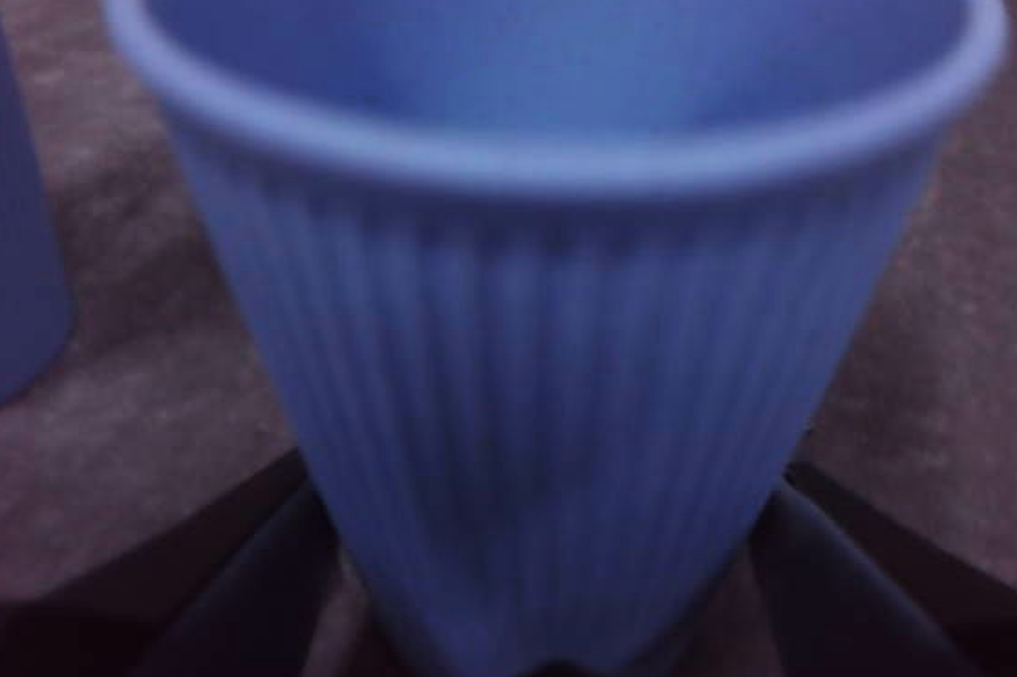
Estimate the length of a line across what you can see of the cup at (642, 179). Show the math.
True size ≈ 7.1 cm
Endpoints: (262, 353), (1005, 14)
Apparent size = √((1005 - 262)² + (353 - 14)²) = 817 px
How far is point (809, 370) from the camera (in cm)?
7.6
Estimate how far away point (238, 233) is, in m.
0.066
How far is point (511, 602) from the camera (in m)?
0.091
